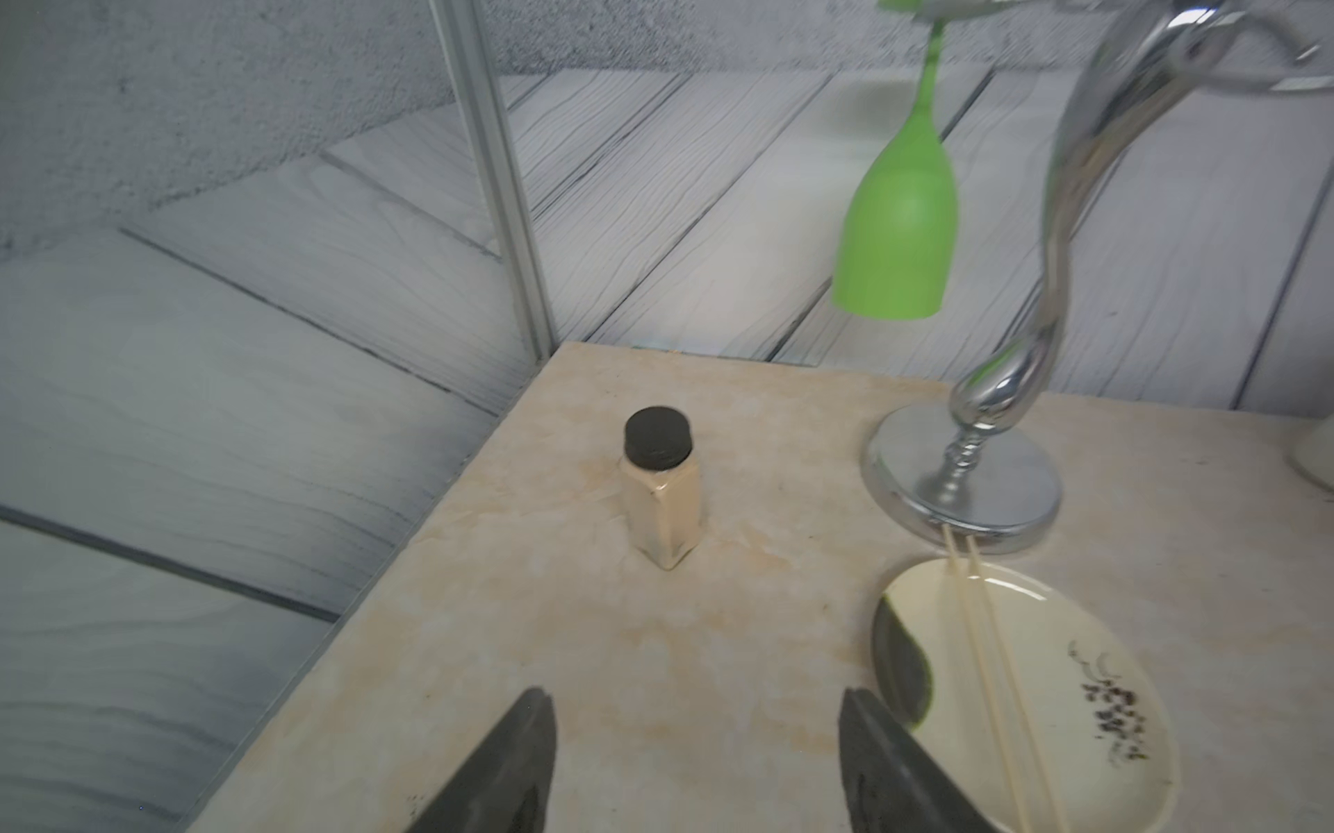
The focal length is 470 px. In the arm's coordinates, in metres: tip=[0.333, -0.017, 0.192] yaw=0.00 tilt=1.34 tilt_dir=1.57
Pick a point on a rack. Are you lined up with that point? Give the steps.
Rack: pixel (1081, 182)
Where the gripper would land if it went straight down: below the picture
Offset right in the picture ≈ 0.204 m
Offset up in the picture ≈ 0.221 m
Picture right, in the arm's axes = (cos(yaw), sin(yaw)) = (cos(0.00), sin(0.00)) = (1.000, 0.000)
Picture up, in the arm's axes = (-sin(yaw), cos(yaw)) = (0.000, 1.000)
Move = offset right × picture right + offset up × picture up = 0.204 × (1.000, 0.000) + 0.221 × (0.000, 1.000) = (0.204, 0.221) m
Target = tip + move = (0.333, -0.017) + (0.204, 0.221) = (0.537, 0.204) m
Distance to move = √(0.204² + 0.221²) = 0.301 m
Lined up (within 0.02 m)? 0.301 ≥ 0.02, so no
